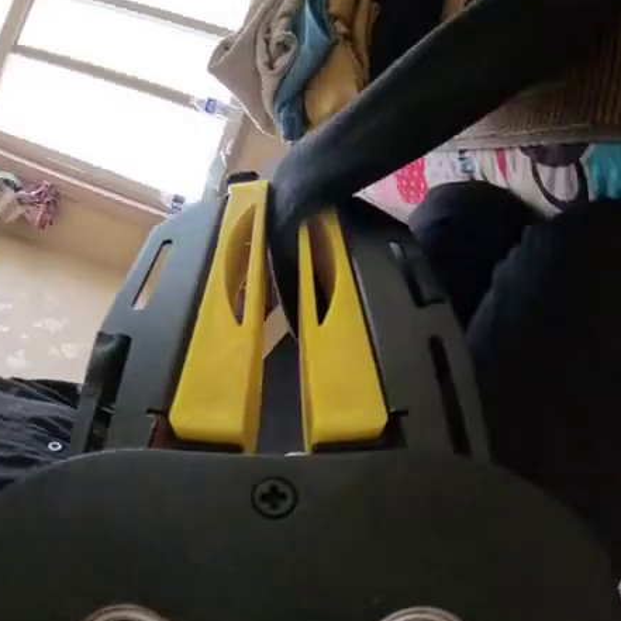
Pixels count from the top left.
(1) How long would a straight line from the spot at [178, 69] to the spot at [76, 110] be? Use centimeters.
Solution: 54.7 centimeters.
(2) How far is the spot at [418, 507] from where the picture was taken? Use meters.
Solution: 0.054 meters.
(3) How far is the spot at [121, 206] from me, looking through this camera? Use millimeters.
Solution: 1517 millimeters.
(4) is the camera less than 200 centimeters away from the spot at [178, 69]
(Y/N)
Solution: Y.
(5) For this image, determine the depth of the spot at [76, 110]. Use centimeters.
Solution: 147.9 centimeters.
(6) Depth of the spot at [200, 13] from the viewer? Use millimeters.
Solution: 1392 millimeters.
